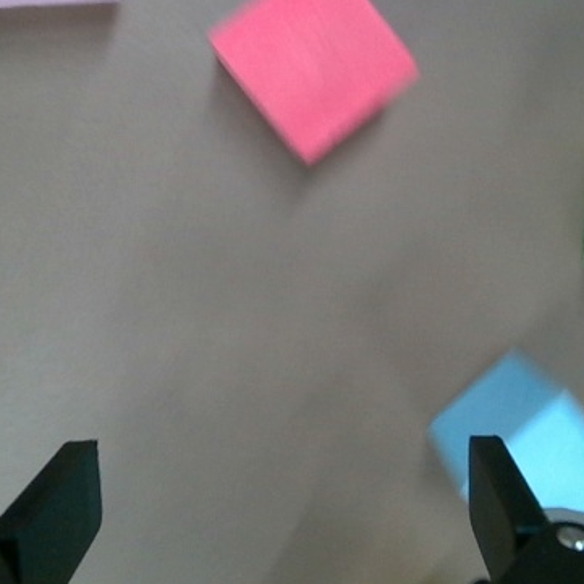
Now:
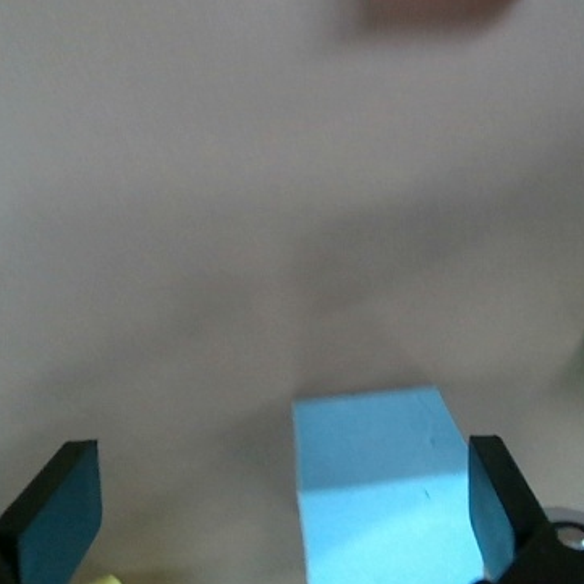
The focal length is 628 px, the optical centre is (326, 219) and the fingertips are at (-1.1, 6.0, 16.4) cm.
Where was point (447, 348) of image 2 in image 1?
[501, 322]
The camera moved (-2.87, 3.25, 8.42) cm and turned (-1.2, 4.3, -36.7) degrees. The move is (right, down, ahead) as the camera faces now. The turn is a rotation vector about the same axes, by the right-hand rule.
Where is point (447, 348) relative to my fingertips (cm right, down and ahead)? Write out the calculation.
In image 1: (501, 322)
Lens distortion: small
With the camera's turn undone = (501, 322) rotated by (1.2, -4.3, 36.7) degrees = (364, 376)
Disparity in x = 364 - 447 = -83 px
Pixels from centre = 364 - 326 = 38 px
Depth = (focal length × move right - pixels from centre × move ahead) / disparity = (628 × (-2.87) - 38 × 8.42) / (-83) = (-1802.36 - 319.96) / (-83) = -2122.32 / (-83) = 25.6 cm
Right of the camera = (x - centre x) × depth / focal length = (447 - 326) × 25.6 / 628 = 4.9 cm
Down from the camera = (y - centre y) × depth / focal length = (348 - 219) × 25.6 / 628 = 5.3 cm
Offset = (right, down, depth) - fingertips = (4.9, 5.3, 25.6) - (-1.1, 6.0, 16.4) = (6.0, -0.7, 9.2) cm
Would closing now pinch that exact spot? no
